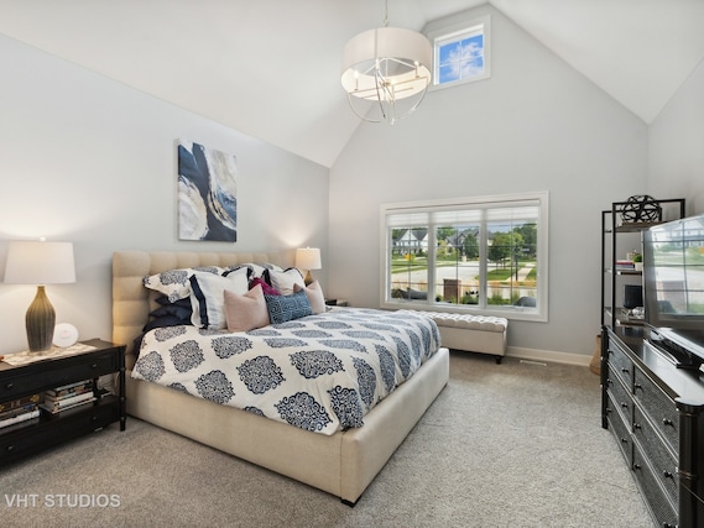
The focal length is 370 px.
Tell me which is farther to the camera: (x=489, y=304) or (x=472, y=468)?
(x=489, y=304)

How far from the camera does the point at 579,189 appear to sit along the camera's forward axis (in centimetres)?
417

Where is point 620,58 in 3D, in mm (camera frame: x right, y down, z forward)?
(2359, -1809, 3314)

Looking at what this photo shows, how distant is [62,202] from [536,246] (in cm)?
468

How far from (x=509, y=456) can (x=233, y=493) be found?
1.64m

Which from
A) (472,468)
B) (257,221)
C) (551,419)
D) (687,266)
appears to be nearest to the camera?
(687,266)

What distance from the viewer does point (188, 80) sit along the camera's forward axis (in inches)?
129

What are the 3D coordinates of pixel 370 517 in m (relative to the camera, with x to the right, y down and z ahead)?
(0.09, 1.21, 1.75)

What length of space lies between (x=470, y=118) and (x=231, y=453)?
14.7 ft

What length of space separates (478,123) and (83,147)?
419 cm

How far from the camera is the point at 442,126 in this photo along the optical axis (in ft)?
15.9

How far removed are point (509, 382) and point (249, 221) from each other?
3.23m

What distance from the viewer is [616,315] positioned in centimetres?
345

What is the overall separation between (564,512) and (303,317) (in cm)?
214

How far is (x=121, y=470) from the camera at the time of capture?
208 cm

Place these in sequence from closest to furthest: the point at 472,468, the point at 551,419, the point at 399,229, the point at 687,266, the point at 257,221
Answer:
the point at 687,266 → the point at 472,468 → the point at 551,419 → the point at 257,221 → the point at 399,229

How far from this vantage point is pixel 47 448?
218cm

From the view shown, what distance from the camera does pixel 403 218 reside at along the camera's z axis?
521 centimetres

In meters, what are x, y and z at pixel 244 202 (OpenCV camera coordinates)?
(-1.23, -0.71, 4.16)

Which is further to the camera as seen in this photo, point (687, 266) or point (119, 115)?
point (119, 115)

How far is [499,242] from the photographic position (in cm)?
467

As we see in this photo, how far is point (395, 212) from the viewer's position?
5210mm

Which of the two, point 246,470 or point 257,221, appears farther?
point 257,221
